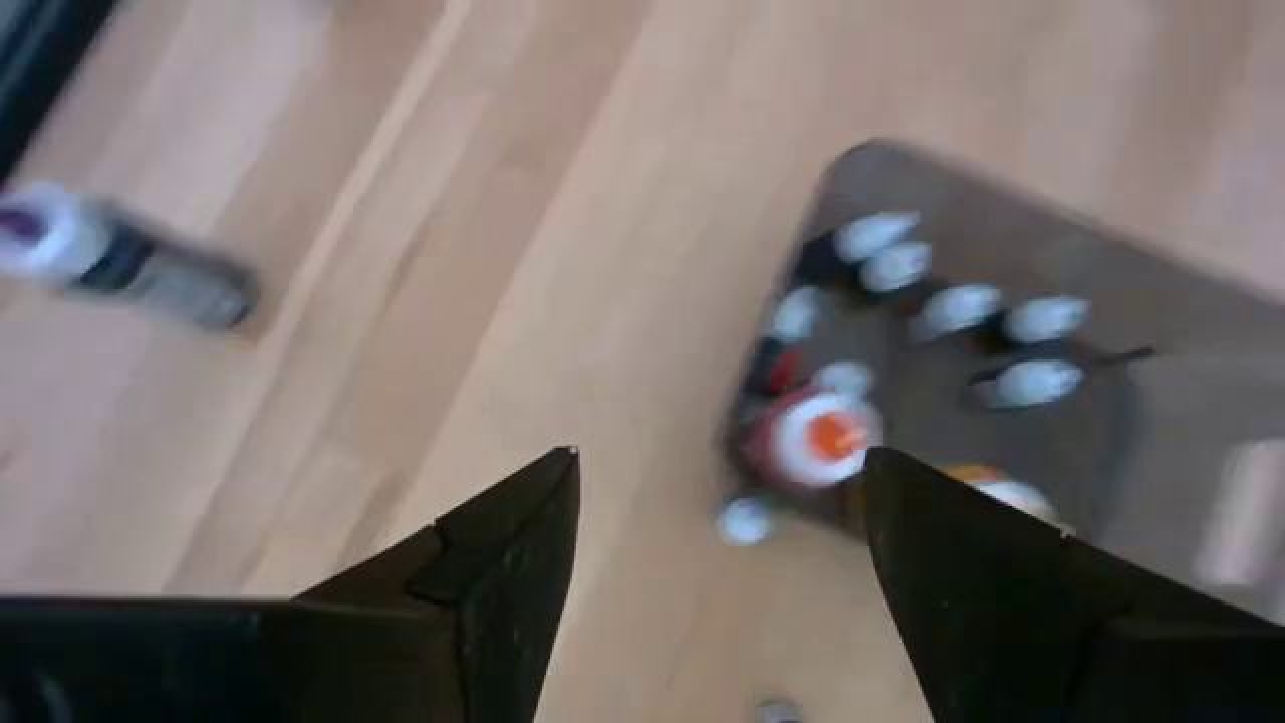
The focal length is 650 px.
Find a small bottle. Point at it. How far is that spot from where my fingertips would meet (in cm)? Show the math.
Where the fingertips would meet: at (708, 482), depth ≈ 11.0 cm
Small bottle: at (83, 250), depth ≈ 21.8 cm
Ahead = object depth − fingertip depth = 21.8 − 11.0 = 10.8 cm
Right of the fingertips ≈ -20.1 cm
Down from the fingertips ≈ -5.9 cm
Straight-line distance = √(ahead² + right² + down²) = √(10.8² + (-20.1)² + (-5.9)²) = 23.6 cm
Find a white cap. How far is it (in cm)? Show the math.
Pixel: (880, 229)
Edge pixels: (838, 252), (906, 213)
Span in the image = √((906 − 838)² + (252 − 213)²) = 78 px
True span ≈ 3.1 cm
Depth = focal length × true span ÷ span in the image = 650 × 3.1 ÷ 78 = 25.8 cm
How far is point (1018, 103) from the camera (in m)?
0.33
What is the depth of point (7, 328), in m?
0.29
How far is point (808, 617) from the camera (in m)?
0.29
